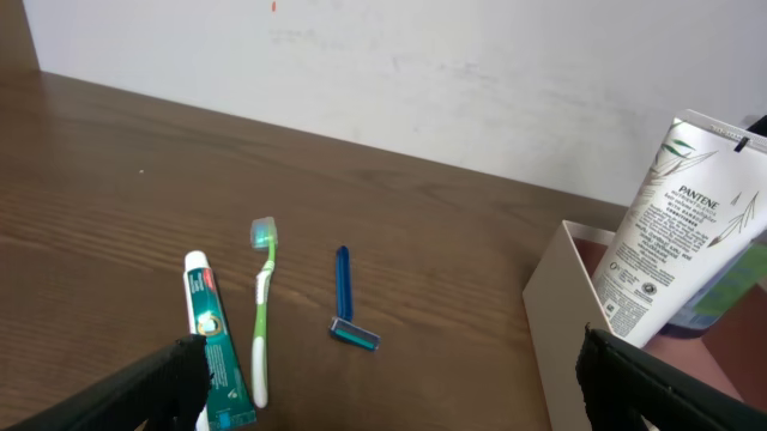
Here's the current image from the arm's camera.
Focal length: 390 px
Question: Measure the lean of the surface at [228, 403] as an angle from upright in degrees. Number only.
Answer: 73

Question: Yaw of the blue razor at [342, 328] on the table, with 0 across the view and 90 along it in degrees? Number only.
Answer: 71

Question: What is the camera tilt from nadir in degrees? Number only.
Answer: 58

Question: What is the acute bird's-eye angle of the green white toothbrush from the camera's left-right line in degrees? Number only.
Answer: 74

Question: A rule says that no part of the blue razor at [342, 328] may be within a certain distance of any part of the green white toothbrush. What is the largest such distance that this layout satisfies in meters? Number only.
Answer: 0.045

